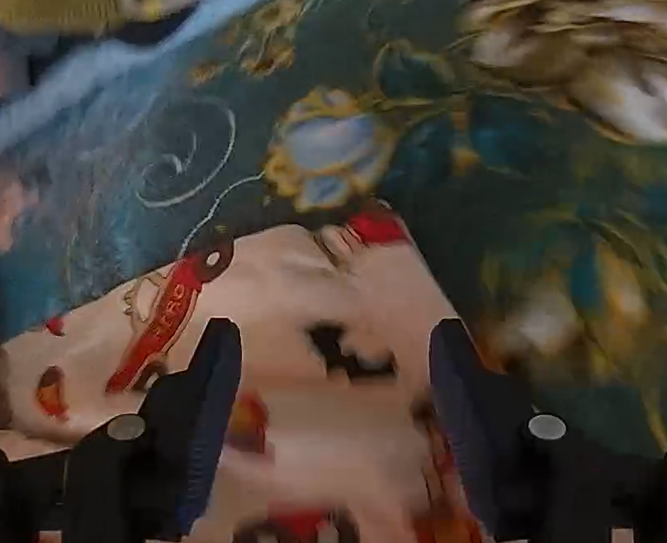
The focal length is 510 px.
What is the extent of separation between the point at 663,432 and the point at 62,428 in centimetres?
25.6

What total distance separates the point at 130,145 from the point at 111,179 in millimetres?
30

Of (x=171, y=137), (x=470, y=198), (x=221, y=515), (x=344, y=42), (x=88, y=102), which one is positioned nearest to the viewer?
(x=221, y=515)

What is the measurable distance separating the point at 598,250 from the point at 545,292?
1.04 inches

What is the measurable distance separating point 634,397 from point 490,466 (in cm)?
9.9

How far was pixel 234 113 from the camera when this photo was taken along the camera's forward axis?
30.2 centimetres

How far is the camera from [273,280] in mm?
218

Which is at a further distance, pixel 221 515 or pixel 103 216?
pixel 103 216

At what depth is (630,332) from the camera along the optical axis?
0.15 m

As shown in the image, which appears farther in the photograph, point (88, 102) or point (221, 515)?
point (88, 102)

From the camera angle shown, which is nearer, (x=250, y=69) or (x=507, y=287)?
(x=507, y=287)

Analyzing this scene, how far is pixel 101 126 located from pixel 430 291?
0.32 meters

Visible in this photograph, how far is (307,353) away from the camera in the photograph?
0.641 ft

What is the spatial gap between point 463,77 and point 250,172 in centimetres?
12.5

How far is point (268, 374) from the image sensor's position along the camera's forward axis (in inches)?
7.74

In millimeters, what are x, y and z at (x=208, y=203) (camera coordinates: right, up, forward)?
(-70, 37, 275)

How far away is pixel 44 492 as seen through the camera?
0.07 m

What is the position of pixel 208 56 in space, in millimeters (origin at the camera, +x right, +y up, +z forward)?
(-95, 159, 347)

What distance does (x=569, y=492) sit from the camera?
0.218 feet

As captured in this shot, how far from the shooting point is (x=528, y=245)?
0.19m

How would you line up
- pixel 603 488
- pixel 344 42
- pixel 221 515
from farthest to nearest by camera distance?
pixel 344 42, pixel 221 515, pixel 603 488

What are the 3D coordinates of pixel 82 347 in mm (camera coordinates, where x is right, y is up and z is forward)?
(-142, -47, 261)

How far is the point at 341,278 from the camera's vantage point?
0.20 metres
